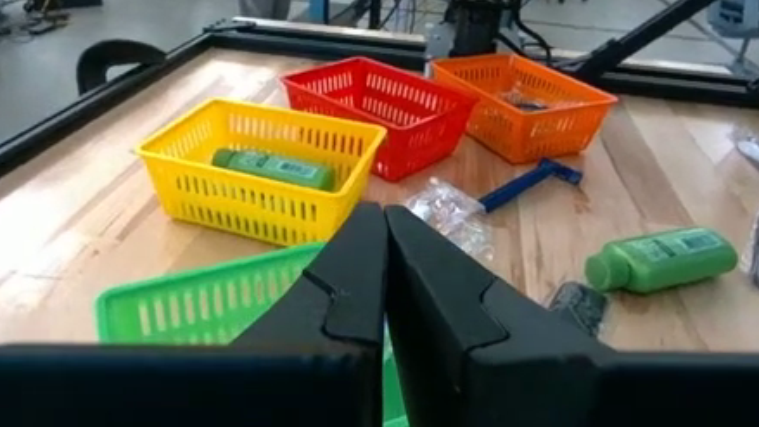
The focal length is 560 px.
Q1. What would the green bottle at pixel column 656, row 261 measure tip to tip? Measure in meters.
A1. About 0.098 meters.

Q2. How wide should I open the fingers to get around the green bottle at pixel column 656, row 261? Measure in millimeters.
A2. I'd estimate 35 millimeters.

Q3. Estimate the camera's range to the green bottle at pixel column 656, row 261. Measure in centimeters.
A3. Roughly 34.7 centimeters from the viewpoint.

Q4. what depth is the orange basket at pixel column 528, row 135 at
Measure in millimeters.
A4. The orange basket at pixel column 528, row 135 sits about 490 millimeters away.

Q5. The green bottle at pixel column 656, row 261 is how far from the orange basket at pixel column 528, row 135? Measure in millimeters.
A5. Roughly 167 millimeters in a straight line.

